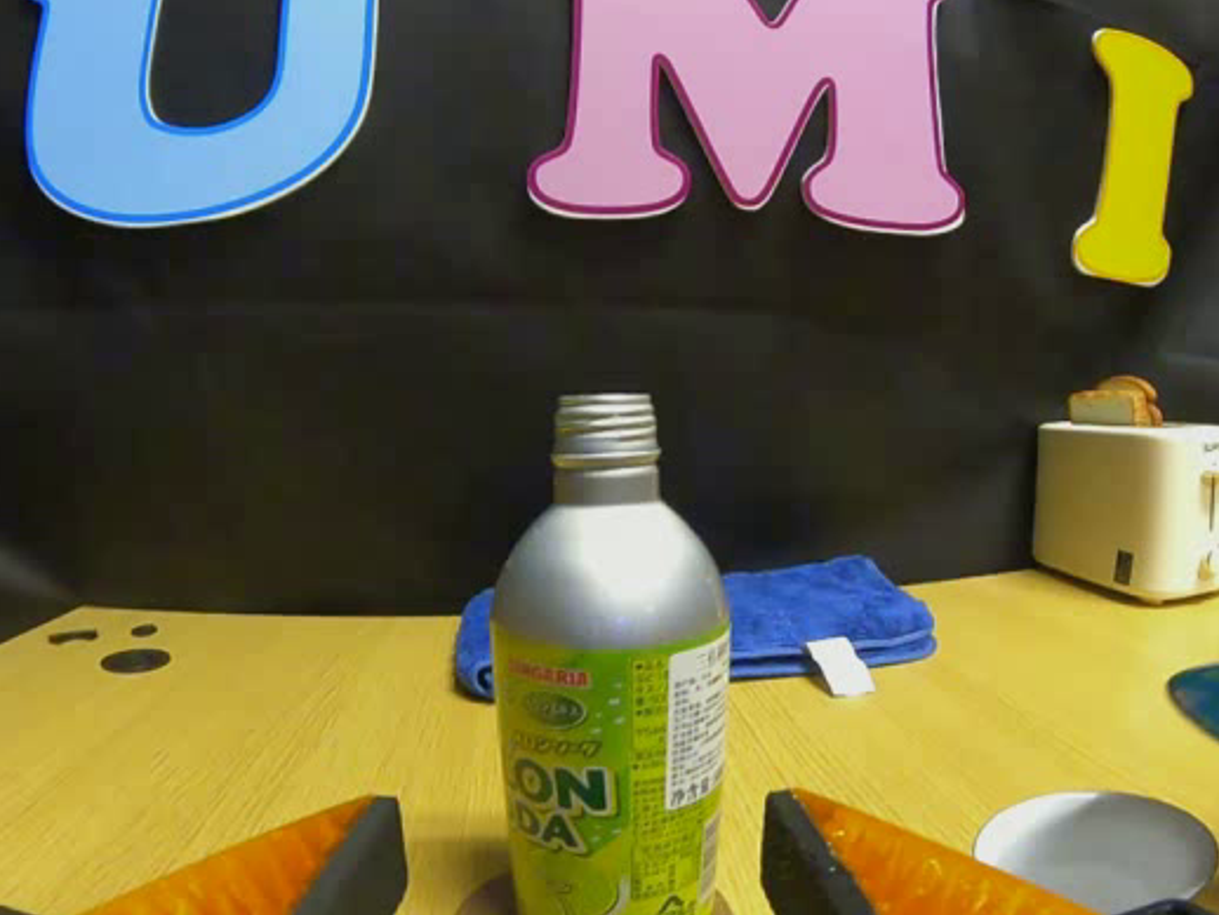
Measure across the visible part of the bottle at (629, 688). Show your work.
Physical size ≈ 5.6 cm
Edges: (495, 692), (728, 686)
Size in pixels = √((728 - 495)² + (692 - 686)²) = 233 px
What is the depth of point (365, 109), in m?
0.462
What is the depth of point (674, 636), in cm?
16.3
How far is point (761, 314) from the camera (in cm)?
54.0
